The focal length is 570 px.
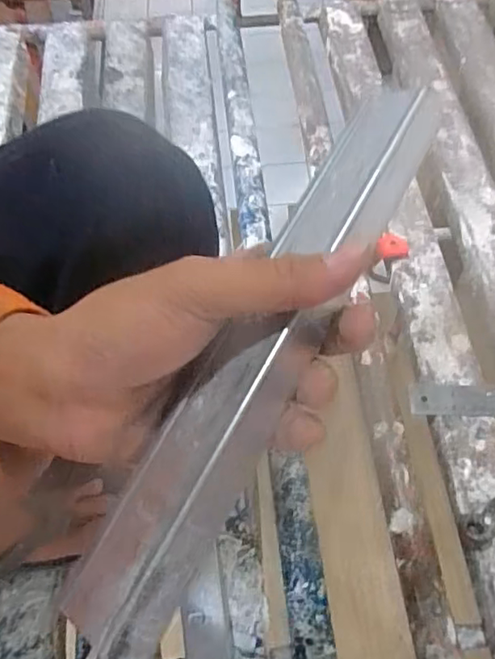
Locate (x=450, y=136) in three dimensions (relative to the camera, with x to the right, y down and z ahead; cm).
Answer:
(29.6, -27.9, 82.9)

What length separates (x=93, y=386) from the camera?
20.9 cm

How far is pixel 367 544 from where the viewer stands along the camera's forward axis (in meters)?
2.148

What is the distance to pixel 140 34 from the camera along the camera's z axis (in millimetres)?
969

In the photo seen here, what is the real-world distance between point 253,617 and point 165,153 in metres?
0.417

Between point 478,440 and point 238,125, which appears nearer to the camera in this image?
point 478,440

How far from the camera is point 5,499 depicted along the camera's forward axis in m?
0.533

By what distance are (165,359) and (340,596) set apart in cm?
220.3

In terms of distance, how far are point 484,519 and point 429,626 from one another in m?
0.112

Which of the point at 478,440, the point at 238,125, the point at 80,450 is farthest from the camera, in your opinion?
the point at 238,125

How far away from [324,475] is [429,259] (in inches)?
68.21

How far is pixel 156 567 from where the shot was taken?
0.178 meters

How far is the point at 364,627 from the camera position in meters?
2.032

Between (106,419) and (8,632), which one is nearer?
(106,419)

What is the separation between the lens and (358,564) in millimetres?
2130

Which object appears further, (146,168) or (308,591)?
(308,591)

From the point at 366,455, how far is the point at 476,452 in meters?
1.696

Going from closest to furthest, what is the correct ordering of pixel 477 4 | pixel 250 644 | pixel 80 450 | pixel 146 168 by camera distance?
pixel 80 450 < pixel 146 168 < pixel 250 644 < pixel 477 4

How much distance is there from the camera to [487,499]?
555mm

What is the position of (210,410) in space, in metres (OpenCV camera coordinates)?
(-0.013, 0.029, 0.205)

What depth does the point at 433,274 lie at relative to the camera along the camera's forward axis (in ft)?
2.317

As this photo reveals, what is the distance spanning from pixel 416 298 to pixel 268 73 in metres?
0.771

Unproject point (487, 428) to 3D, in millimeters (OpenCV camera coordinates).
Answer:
(255, 106, 594)
